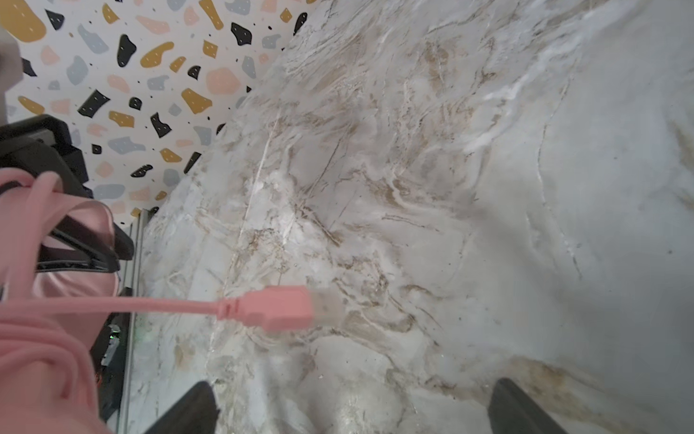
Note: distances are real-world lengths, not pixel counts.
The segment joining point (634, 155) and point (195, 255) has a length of 47.4 centimeters.
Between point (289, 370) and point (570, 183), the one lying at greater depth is point (289, 370).
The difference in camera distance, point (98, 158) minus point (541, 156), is 42.5 centimeters.
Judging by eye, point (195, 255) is 45.6 centimeters from the camera.
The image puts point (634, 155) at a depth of 17.4 centimeters.
